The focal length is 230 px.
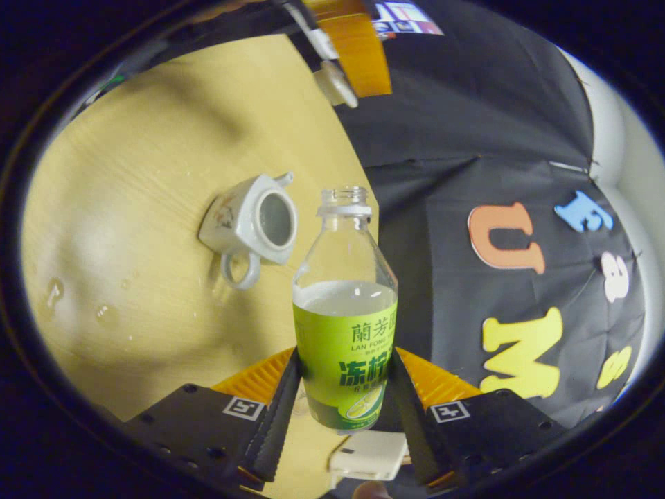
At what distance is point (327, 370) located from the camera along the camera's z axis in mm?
106

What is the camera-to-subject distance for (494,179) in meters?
0.799

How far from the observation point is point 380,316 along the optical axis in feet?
0.342

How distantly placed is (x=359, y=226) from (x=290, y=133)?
1.161 ft

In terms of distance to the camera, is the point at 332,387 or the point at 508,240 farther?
the point at 508,240

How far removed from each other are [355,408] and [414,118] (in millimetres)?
1081

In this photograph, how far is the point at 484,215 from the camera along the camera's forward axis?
0.715 m

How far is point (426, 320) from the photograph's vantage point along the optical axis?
57.2 centimetres

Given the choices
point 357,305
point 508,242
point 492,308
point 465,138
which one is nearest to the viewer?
point 357,305

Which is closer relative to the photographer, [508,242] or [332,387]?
[332,387]

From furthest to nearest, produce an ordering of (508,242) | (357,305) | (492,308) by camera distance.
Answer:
(508,242), (492,308), (357,305)

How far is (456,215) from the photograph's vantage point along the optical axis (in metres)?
0.749

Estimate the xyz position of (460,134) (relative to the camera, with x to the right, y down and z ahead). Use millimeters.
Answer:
(593, -628, 797)

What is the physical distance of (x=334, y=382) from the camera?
0.348 ft

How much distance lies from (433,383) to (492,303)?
24.94 inches

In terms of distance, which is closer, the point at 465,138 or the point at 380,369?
the point at 380,369

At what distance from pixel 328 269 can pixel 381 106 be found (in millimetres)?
978

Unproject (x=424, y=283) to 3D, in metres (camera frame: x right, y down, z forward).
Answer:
(0.285, 0.118, 0.641)

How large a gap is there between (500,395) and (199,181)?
29.1 cm

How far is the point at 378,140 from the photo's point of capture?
906 mm

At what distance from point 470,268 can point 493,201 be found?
39.8cm

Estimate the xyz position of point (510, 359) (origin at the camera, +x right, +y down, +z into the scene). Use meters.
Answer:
(0.501, 0.357, 0.409)

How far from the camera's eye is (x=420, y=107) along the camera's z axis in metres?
0.723
